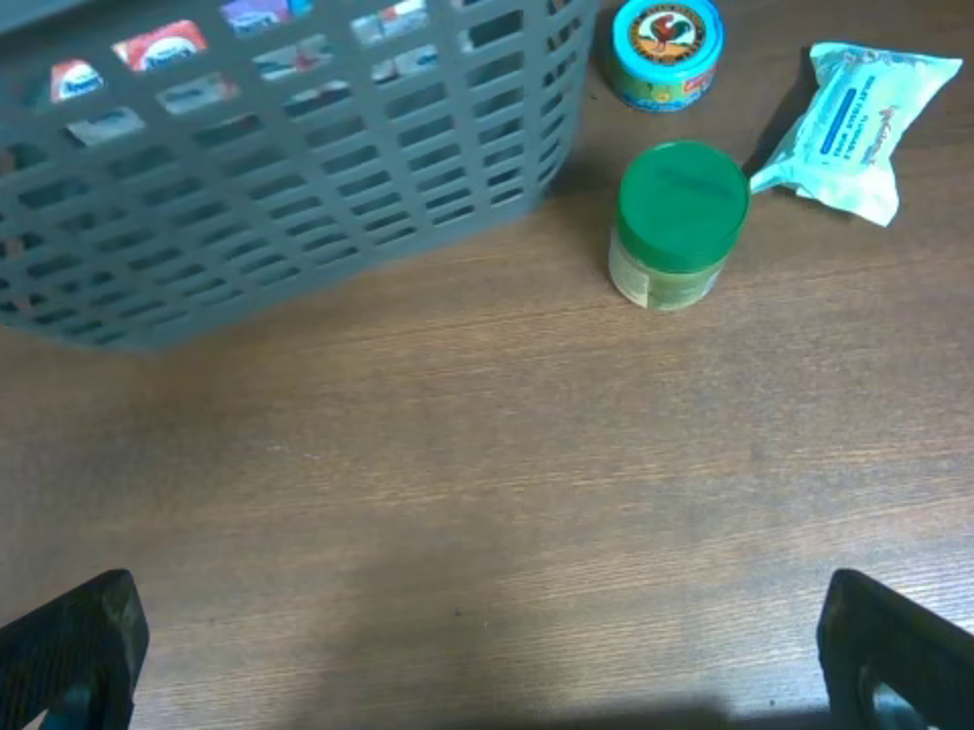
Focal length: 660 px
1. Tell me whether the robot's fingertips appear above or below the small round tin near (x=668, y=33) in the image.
below
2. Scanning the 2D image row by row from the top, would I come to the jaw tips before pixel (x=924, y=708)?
yes
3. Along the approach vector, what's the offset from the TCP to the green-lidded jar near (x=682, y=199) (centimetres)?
27.1 centimetres
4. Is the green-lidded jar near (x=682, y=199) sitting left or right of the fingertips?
right
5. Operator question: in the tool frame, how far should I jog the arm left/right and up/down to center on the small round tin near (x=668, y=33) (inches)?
4.6 inches to the right; 3.5 inches up
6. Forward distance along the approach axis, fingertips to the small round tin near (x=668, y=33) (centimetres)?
40.8 centimetres
